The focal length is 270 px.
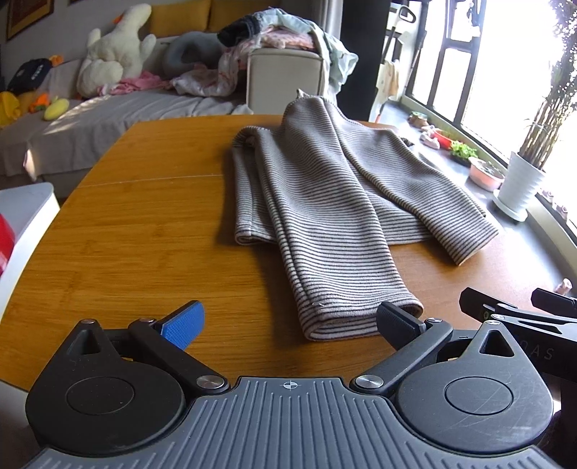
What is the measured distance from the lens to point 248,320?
0.576ft

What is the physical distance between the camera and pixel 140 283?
186 mm

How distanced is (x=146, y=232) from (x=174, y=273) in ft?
0.208

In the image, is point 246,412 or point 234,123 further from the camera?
point 234,123

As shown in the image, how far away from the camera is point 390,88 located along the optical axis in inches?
58.03

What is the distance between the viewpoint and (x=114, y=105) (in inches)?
33.60

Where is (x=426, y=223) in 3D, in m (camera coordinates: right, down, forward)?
(0.144, -0.015, 0.256)

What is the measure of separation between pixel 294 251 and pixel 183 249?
0.315 ft

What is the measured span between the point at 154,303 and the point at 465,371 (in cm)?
18.9

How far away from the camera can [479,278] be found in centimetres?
22.3

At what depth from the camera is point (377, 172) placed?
1.087ft

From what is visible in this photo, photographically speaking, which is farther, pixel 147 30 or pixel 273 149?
pixel 147 30

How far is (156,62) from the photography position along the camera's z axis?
106.5 cm

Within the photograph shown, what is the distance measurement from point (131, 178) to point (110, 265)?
0.511 feet

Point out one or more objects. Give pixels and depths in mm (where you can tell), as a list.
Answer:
- grey striped garment (324, 194): 268 mm
- white plant pot (519, 184)
- wooden desk (144, 235): 227 mm
- white plush toy (115, 54): 960 mm
- sofa (108, 119): 783 mm

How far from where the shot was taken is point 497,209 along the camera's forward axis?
4.720ft

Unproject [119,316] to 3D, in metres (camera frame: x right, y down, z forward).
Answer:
(-0.123, 0.057, 0.162)

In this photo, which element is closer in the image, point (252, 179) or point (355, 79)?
point (252, 179)
